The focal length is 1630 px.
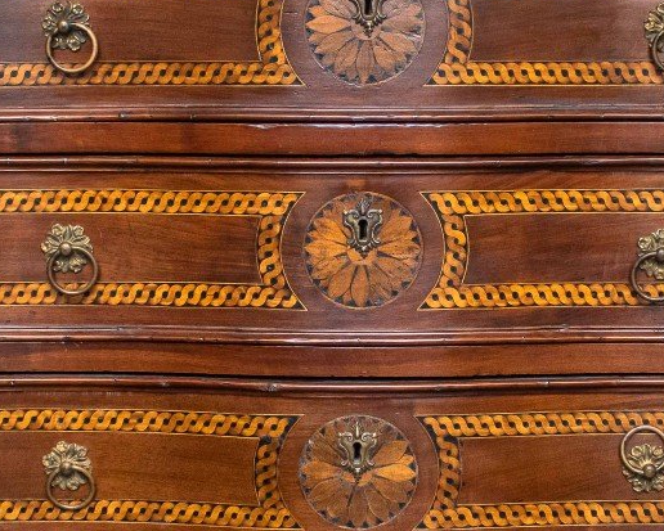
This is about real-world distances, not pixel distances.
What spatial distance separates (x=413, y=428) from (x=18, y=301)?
0.61 m

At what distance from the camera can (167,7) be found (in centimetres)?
231

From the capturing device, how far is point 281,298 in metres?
2.35

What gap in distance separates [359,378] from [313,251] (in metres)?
0.20

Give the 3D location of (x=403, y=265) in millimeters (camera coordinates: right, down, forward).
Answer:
(103, 0, 2334)

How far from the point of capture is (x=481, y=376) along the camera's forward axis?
2.36m

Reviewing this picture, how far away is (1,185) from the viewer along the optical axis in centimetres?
236

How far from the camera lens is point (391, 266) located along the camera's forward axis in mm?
2334

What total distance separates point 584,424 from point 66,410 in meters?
0.77

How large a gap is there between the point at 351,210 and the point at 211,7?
34cm

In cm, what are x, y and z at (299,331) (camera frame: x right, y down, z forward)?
(-5, 10, 235)

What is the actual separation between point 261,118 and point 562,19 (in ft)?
1.45

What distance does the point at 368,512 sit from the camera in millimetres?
2391

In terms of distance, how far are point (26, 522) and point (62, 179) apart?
52 cm

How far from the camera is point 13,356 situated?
238cm

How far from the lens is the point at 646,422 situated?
2382 mm

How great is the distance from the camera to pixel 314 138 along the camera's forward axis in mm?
2301

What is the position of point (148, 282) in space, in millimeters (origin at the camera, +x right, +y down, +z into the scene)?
(-266, 25, 2366)
